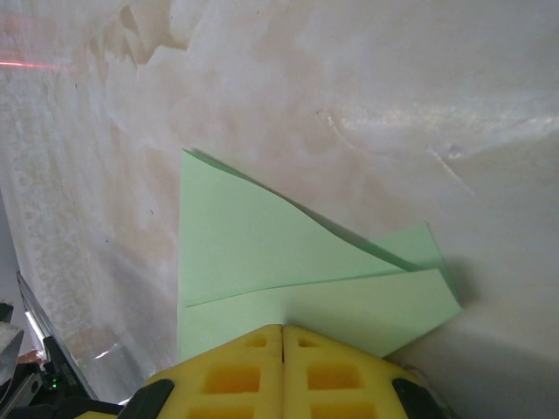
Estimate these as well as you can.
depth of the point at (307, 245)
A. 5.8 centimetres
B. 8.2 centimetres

B.

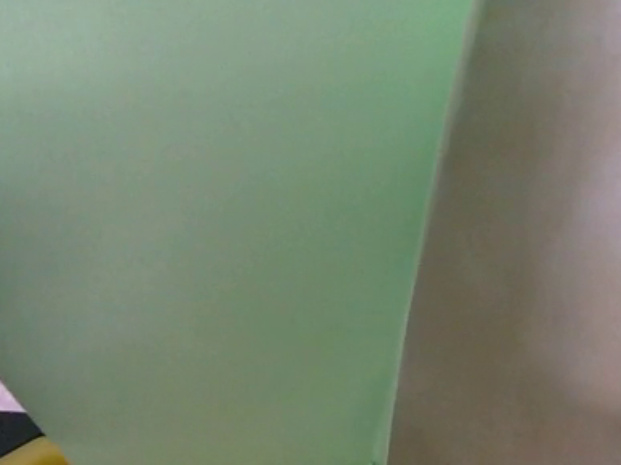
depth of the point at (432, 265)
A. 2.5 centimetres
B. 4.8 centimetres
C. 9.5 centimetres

C.

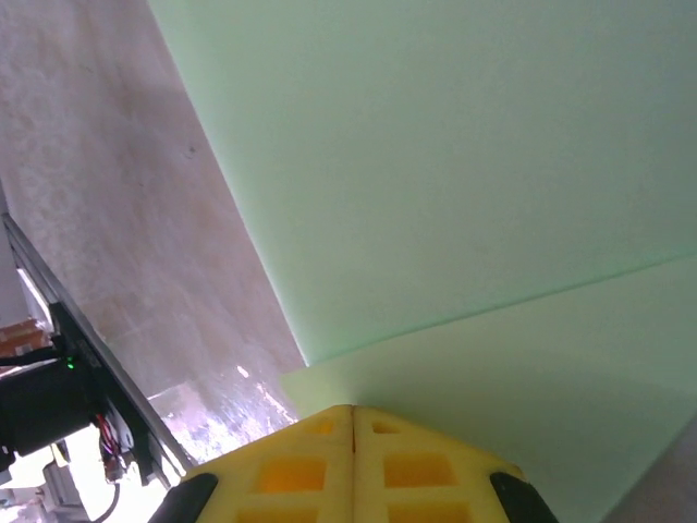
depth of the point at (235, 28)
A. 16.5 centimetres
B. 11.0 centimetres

B.

